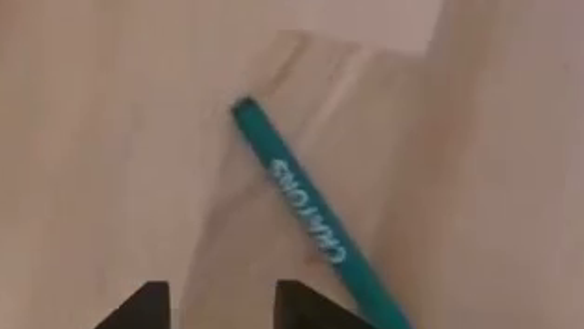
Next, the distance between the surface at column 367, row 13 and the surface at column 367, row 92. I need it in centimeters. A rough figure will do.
2 cm
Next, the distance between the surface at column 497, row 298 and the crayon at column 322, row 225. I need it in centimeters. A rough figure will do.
5 cm
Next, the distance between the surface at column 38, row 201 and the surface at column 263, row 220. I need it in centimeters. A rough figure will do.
7 cm
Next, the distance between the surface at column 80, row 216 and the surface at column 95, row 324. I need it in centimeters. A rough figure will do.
3 cm
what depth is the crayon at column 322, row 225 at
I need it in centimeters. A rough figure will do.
16 cm
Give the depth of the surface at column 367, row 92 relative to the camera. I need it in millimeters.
172 mm
